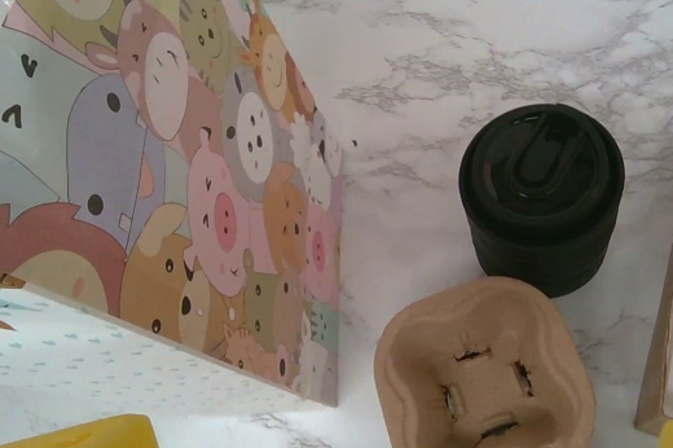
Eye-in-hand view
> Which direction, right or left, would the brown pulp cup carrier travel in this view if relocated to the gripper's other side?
left
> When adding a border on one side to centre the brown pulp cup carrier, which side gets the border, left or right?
right
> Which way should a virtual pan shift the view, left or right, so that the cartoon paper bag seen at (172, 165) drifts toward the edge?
right
